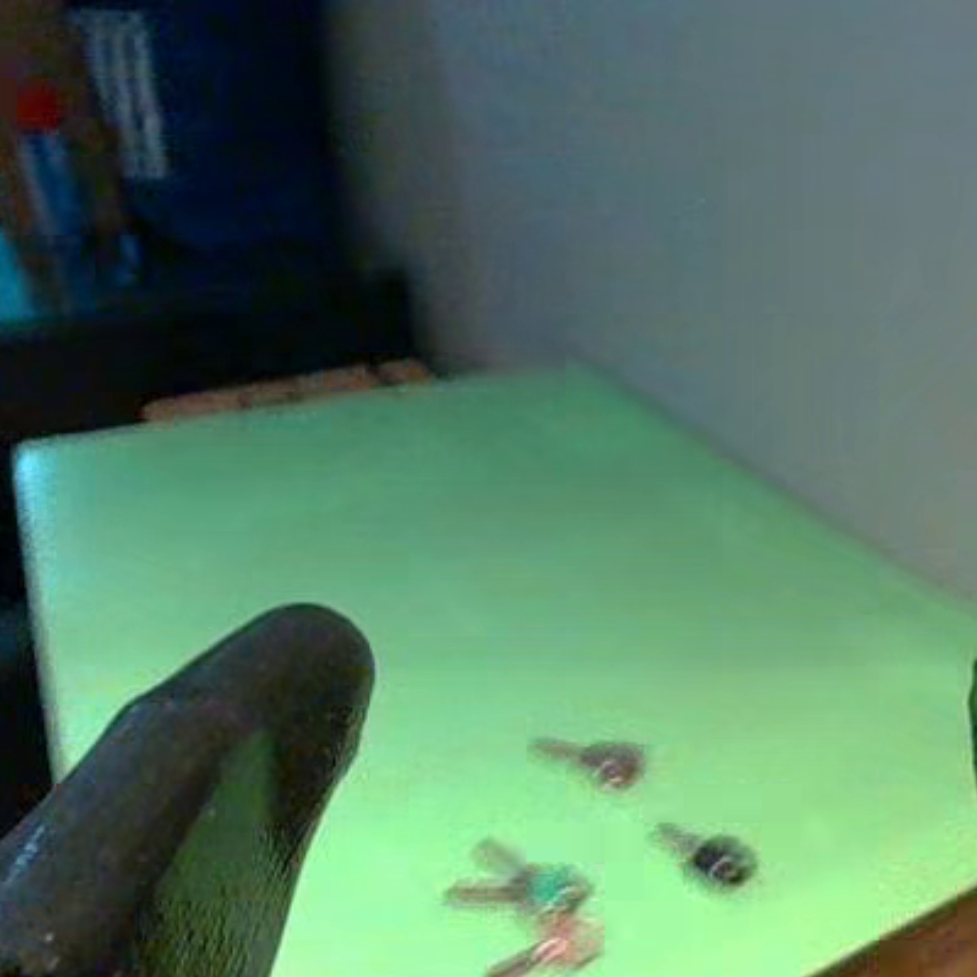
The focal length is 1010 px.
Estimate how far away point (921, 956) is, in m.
0.43
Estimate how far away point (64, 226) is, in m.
1.25
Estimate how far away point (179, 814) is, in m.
0.07
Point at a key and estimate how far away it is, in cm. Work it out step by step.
Pixel: (721, 858)
Opposite edges: (662, 840), (753, 871)
Size in the image = sqrt((753 - 662)^2 + (871 - 840)^2) = 96 px
Real size ≈ 3.8 cm
Distance = focal length * real size / size in the image = 1010 * 3.8 / 96 = 40.0 cm
